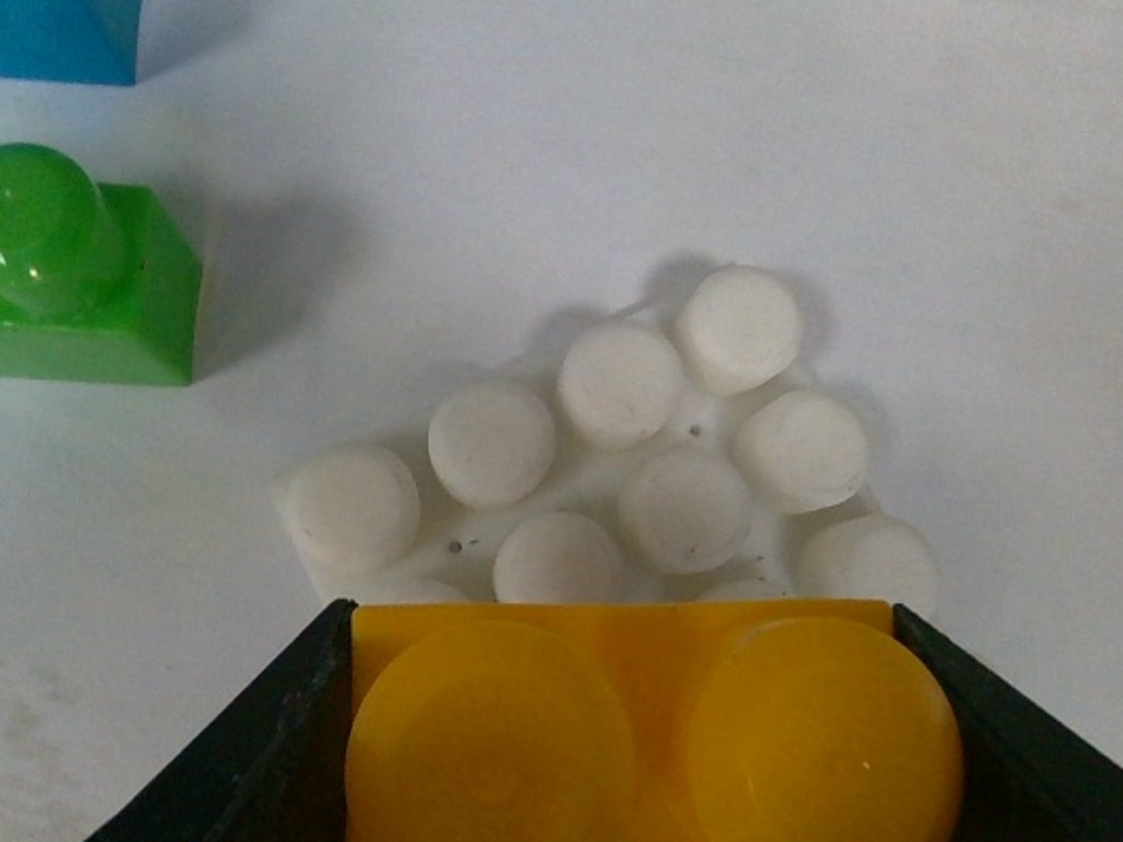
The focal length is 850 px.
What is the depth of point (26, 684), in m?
0.176
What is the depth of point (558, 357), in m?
0.209
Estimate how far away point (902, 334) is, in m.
0.229
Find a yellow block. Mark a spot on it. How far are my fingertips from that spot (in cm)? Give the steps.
Where the fingertips would meet: pixel (622, 633), depth ≈ 10.2 cm
Yellow block: pixel (545, 752), depth ≈ 7.4 cm
Forward = object depth − fingertip depth = 7.4 − 10.2 = -2.8 cm
Right of the fingertips ≈ -1.0 cm
Down from the fingertips ≈ 0.6 cm
Total distance = √(forward² + right² + down²) = √((-2.8)² + (-1.0)² + 0.6²) = 3.0 cm
